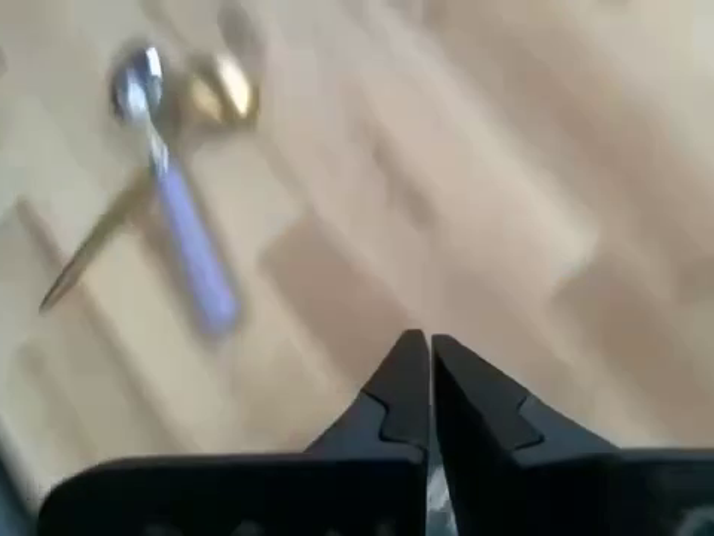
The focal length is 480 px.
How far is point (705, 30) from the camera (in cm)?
20.2
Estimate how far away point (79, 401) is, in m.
0.258
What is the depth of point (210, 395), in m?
0.242
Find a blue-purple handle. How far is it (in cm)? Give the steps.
Position in the image: (213, 295)
Opposite edges: (166, 159), (225, 329)
Size in the image = √((225 − 166)² + (329 − 159)²) = 180 px
Real size ≈ 9.5 cm
Distance from the camera = focal length × real size / size in the image = 480 × 9.5 / 180 = 25.3 cm
